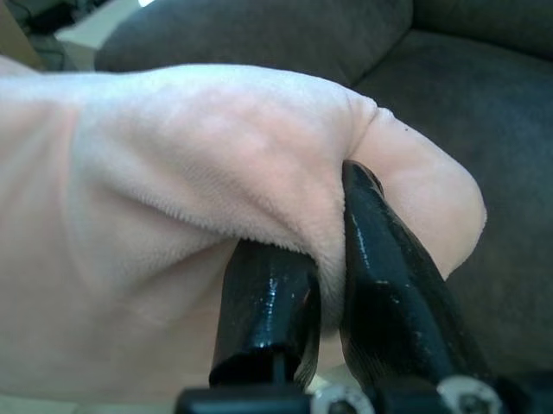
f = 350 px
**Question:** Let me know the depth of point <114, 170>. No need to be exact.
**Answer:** Approx. 7cm.

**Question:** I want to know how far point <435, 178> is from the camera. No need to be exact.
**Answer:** Approx. 10cm.

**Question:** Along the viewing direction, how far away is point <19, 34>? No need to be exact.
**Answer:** Approx. 89cm.

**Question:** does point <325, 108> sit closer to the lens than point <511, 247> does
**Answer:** Yep.

